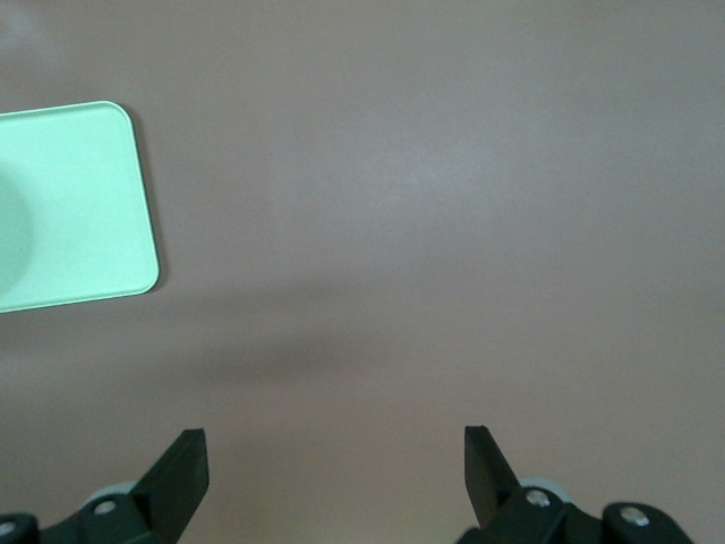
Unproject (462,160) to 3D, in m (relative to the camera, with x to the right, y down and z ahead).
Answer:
(0.136, -0.158, 0.610)

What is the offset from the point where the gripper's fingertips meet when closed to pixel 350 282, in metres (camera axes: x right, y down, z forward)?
(-0.010, -0.047, 0.465)

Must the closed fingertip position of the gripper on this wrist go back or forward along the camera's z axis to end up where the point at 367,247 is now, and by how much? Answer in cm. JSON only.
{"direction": "forward", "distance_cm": 45.9}

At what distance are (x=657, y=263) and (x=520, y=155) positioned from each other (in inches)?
10.09

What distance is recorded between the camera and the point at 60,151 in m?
0.598

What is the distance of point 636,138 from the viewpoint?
1.999 feet

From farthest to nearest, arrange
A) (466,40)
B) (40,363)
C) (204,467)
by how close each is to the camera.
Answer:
1. (40,363)
2. (466,40)
3. (204,467)

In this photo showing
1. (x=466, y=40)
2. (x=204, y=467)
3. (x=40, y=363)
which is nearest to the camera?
(x=204, y=467)

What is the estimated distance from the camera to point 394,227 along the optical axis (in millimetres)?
620

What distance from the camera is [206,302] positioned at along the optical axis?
62.9cm

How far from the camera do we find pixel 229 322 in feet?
2.077

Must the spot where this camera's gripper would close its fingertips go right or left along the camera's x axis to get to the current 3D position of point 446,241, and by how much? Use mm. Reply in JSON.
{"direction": "right", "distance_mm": 127}

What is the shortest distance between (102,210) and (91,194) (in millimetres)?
26

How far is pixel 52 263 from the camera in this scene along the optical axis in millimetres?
615

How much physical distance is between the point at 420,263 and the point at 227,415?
0.363 m

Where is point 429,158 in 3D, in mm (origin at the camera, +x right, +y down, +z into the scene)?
(90, -161, 610)

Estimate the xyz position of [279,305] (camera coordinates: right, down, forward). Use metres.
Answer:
(-0.124, 0.045, 0.631)

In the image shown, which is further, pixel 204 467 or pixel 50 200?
pixel 50 200

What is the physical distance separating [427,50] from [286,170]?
0.253m

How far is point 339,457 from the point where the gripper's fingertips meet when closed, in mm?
541

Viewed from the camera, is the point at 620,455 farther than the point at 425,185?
Yes

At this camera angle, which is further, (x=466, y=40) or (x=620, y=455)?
(x=620, y=455)

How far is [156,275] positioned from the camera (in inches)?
24.39

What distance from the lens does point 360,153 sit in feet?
1.994

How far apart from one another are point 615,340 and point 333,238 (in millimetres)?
441

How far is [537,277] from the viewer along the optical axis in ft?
2.069

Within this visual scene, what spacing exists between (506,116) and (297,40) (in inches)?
11.99
